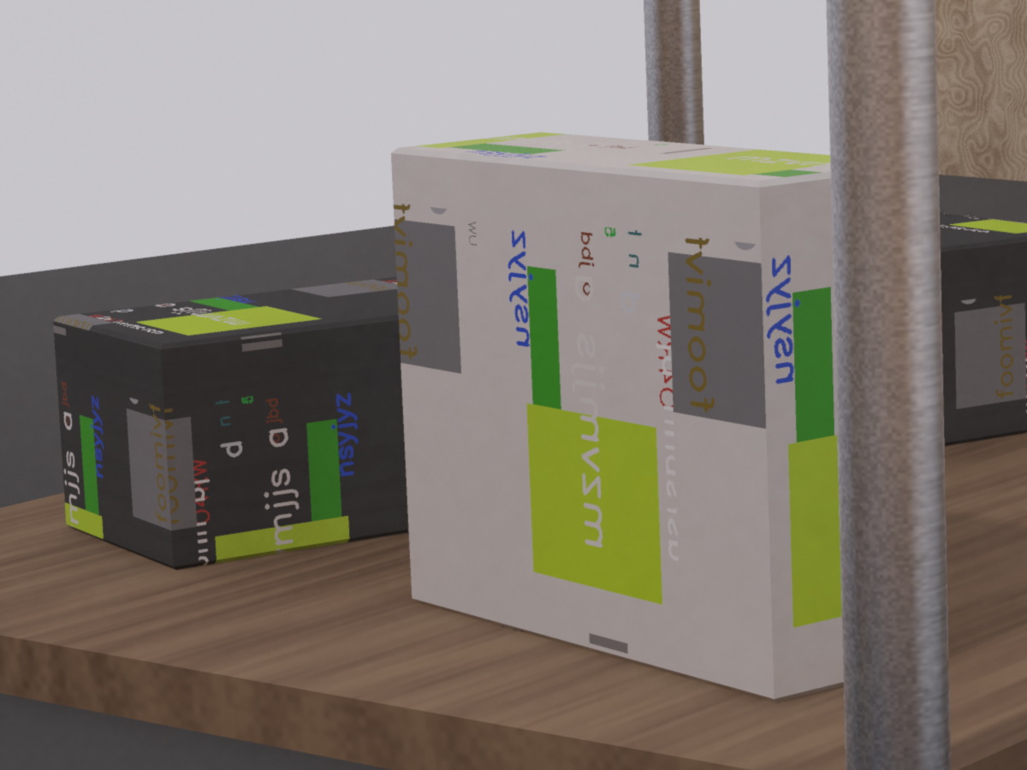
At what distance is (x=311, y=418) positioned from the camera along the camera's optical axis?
554mm

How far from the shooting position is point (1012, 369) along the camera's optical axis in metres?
0.63

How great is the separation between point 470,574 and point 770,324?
0.270 ft

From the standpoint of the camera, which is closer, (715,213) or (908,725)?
(908,725)

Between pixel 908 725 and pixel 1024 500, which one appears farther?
pixel 1024 500

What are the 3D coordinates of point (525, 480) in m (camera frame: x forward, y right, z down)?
(0.487, 0.002, 0.014)

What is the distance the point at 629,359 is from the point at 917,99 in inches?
3.52

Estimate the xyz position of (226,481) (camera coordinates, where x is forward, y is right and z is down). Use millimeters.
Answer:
(547, -47, 16)

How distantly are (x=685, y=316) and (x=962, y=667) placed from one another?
0.06m

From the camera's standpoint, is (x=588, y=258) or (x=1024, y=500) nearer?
(x=588, y=258)

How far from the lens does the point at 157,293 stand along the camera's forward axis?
0.95 meters

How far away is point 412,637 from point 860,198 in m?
0.13

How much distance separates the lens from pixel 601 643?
0.48 metres

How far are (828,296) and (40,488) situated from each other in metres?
0.26

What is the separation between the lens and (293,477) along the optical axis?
0.55 m

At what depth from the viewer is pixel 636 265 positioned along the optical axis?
0.46 meters

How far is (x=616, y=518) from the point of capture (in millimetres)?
470

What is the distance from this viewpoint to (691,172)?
45.1 centimetres

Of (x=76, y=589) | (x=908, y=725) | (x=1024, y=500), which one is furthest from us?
(x=1024, y=500)

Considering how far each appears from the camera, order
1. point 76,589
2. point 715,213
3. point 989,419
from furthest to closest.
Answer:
point 989,419 → point 76,589 → point 715,213

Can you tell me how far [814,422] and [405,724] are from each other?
6.9 centimetres

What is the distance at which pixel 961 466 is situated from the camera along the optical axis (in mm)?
604

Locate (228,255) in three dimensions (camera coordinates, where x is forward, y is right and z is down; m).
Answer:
(1.031, -0.088, -0.040)
